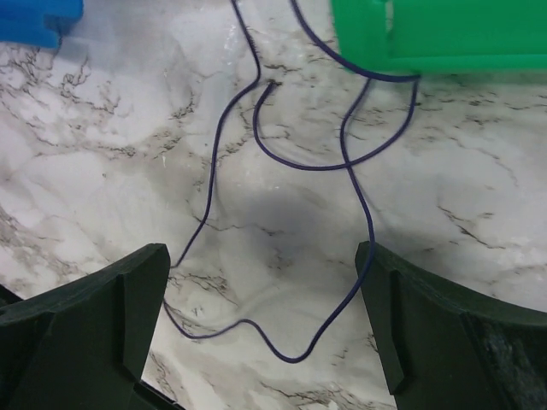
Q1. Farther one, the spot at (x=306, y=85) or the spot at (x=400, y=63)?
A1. My answer is the spot at (x=306, y=85).

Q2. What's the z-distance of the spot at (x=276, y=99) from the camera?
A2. 15.3 cm or so.

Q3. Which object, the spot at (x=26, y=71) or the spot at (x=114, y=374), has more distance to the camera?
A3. I'd go with the spot at (x=26, y=71).

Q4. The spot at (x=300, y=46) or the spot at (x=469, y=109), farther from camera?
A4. That's the spot at (x=300, y=46).

